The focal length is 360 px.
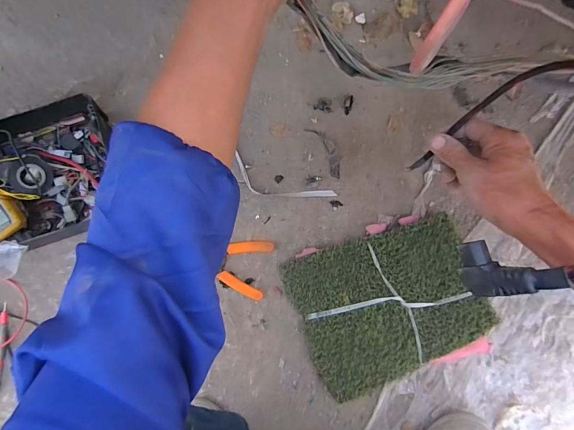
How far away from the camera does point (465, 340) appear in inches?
23.95

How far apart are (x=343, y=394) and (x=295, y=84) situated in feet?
1.826

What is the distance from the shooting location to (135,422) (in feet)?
0.565

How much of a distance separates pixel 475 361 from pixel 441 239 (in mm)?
217

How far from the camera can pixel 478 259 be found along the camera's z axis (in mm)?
315

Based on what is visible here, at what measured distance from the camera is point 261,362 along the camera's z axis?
0.606 meters

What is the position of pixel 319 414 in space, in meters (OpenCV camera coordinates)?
(0.052, 0.332, 0.604)

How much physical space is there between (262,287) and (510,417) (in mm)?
455

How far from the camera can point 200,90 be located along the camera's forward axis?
251 mm

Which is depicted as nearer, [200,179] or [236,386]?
[200,179]

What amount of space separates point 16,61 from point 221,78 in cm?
65.9

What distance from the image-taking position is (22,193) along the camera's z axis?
0.536m

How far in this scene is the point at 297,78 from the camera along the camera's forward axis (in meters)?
0.704

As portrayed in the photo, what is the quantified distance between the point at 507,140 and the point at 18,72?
32.22 inches

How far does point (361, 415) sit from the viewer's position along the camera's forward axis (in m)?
0.614

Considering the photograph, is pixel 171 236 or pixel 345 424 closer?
pixel 171 236

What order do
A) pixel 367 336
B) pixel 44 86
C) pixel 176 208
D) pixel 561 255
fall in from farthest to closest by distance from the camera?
pixel 44 86 → pixel 367 336 → pixel 561 255 → pixel 176 208

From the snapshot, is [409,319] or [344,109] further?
[344,109]

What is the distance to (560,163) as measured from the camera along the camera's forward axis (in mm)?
724

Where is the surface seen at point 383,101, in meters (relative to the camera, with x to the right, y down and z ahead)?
(0.183, -0.218, 0.709)

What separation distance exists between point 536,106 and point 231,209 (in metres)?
0.738

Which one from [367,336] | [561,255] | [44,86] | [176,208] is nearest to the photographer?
[176,208]

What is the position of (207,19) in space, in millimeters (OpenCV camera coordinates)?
(-57, -138, 249)
